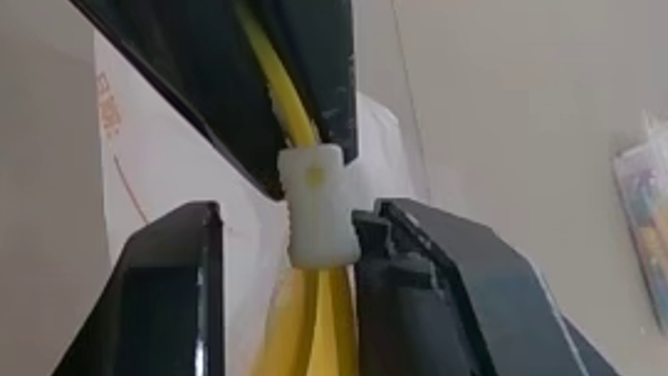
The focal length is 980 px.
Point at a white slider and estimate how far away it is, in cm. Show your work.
Location: (315, 204)
Opposite edges: (312, 147), (326, 267)
Apparent span = sqrt((326 - 312)^2 + (267 - 147)^2) = 121 px
True span ≈ 1.1 cm
Distance = focal length * true span / apparent span = 980 * 1.1 / 121 = 8.9 cm
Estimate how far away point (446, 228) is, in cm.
8.3
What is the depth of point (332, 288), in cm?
9.1
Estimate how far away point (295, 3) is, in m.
0.099
